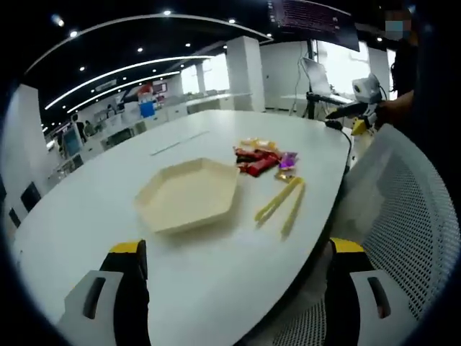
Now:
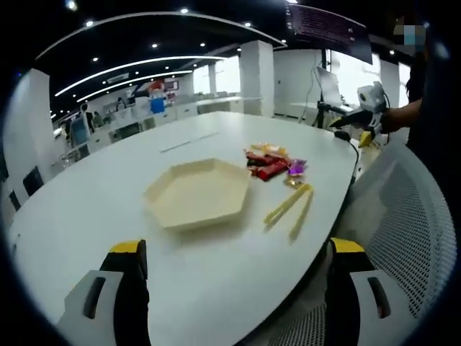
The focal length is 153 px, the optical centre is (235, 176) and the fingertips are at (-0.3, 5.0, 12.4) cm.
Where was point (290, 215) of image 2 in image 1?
[282, 210]
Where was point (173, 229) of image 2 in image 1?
[165, 232]
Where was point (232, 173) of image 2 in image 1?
[220, 171]
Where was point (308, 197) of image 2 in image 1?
[300, 191]
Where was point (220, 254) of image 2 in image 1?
[213, 254]
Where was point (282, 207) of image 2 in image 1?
[273, 202]
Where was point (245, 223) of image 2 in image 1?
[236, 222]
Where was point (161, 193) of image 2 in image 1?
[153, 196]
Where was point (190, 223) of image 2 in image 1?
[182, 225]
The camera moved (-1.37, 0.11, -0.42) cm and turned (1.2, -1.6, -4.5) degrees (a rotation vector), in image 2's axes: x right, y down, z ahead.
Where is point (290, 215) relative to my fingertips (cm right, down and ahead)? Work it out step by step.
Match in image 1: (282, 210)
Lens distortion: small
With the camera's turn undone = (282, 210) rotated by (-1.2, 1.6, 4.5) degrees = (284, 218)
Shift in x = 284 - 290 = -6 px, too small to triangulate
Estimated depth ~ 24.8 cm
Right of the camera ~ 9.5 cm
Down from the camera ~ 6.8 cm
Offset = (right, down, depth) - fingertips = (9.5, 6.8, 24.8) - (-0.3, 5.0, 12.4) = (9.8, 1.8, 12.4) cm
If I closed now, would that point be between the fingertips? no
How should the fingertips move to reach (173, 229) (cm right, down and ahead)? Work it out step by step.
Match in image 1: (165, 232)
Lens distortion: too large to triangulate
Estimated depth ~ 20.4 cm
Right of the camera ~ -9.3 cm
Down from the camera ~ 7.9 cm
Offset = (right, down, depth) - fingertips = (-9.3, 7.9, 20.4) - (-0.3, 5.0, 12.4) = (-9.0, 2.9, 8.0) cm
If I closed now, would that point be between the fingertips? no
